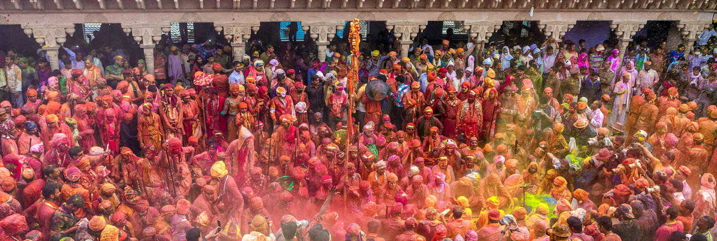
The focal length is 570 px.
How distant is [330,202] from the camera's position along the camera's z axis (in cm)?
801

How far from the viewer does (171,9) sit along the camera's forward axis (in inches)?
491

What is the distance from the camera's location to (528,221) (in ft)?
24.0

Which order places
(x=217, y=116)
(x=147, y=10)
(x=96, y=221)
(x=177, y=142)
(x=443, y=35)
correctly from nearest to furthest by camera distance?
(x=96, y=221)
(x=177, y=142)
(x=217, y=116)
(x=147, y=10)
(x=443, y=35)

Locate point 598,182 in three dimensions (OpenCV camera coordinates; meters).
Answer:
(3.66, 0.94, 8.73)

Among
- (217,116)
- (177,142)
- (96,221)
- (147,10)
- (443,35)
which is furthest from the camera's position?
(443,35)

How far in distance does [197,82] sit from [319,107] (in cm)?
246

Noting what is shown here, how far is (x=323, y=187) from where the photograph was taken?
820 cm

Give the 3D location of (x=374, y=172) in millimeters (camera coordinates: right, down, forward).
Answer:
(235, 761, 8305)

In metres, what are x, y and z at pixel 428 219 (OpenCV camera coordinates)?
(0.88, 1.24, 7.16)

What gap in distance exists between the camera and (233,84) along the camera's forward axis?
10.1m

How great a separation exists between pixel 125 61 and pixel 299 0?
3.98 metres

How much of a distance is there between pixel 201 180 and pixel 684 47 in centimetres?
1309

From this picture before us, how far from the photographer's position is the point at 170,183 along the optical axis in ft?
28.2

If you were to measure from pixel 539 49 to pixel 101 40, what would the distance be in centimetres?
1060

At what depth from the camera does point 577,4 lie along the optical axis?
14.1 m

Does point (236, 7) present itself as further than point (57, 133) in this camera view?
Yes

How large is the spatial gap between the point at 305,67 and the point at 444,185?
18.9 feet

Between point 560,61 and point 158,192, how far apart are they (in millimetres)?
8627

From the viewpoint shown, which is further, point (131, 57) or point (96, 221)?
point (131, 57)

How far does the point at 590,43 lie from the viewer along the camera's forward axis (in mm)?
16641

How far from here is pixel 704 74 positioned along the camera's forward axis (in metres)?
12.7

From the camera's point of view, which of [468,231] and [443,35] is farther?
[443,35]
